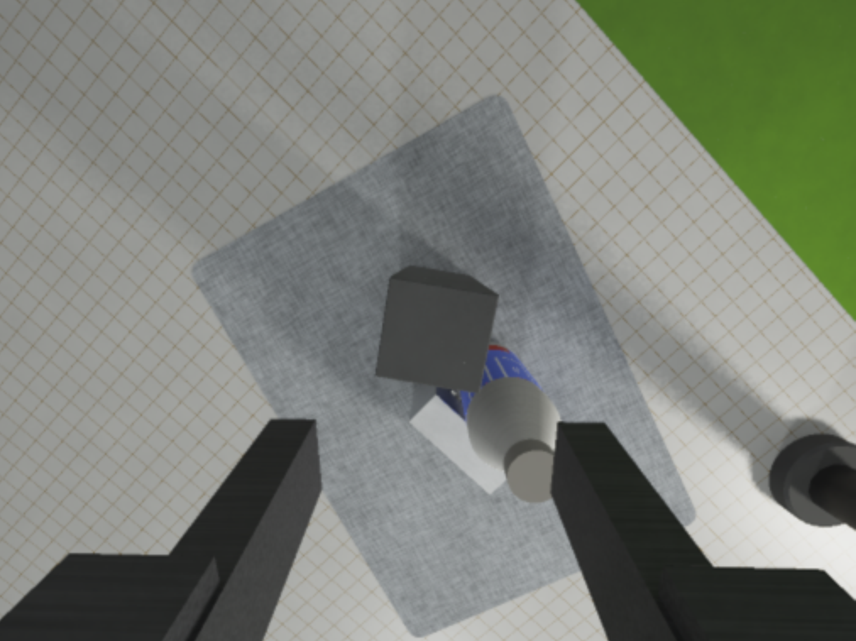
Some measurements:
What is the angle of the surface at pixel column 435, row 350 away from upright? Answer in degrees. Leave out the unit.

90

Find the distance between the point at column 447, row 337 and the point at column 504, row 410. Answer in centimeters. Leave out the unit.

7.0

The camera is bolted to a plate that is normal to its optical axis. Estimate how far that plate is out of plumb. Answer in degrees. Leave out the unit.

80

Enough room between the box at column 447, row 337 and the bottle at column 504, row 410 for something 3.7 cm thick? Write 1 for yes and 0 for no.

0

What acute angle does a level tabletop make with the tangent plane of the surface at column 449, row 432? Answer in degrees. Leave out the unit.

0

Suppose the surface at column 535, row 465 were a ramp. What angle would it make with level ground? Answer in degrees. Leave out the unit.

0

